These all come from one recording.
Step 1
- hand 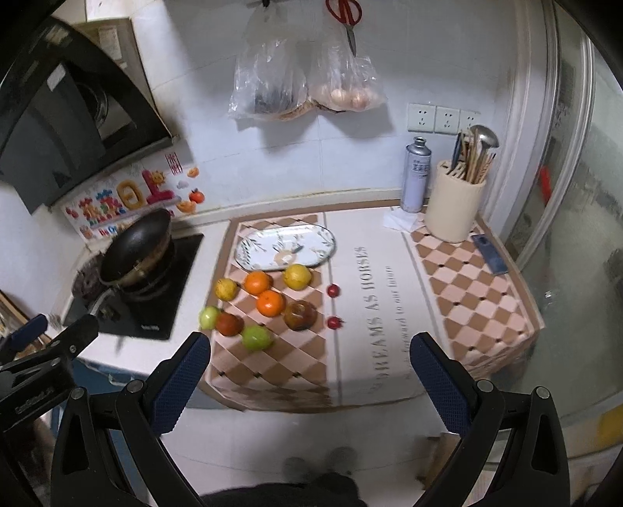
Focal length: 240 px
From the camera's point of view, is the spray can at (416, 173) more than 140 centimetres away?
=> no
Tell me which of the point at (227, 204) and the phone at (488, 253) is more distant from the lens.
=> the point at (227, 204)
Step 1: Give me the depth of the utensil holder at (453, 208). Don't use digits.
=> fifty-four centimetres
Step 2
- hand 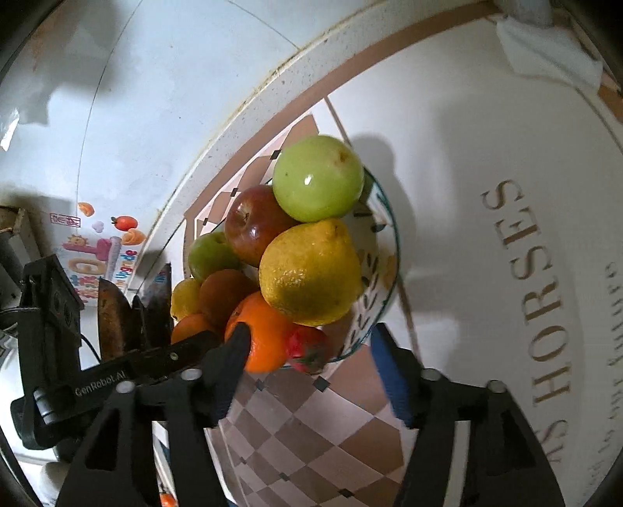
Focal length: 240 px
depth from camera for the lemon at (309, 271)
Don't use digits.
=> twelve centimetres
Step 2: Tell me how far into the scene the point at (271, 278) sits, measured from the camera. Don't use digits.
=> thirteen centimetres
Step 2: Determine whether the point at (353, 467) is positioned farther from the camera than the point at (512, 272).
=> yes
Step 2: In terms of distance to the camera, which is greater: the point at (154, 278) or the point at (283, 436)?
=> the point at (154, 278)
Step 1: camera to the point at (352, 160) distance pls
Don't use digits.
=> sixty-eight centimetres
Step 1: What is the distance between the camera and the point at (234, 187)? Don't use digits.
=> seventy-four centimetres
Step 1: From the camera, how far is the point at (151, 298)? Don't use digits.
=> sixty-two centimetres
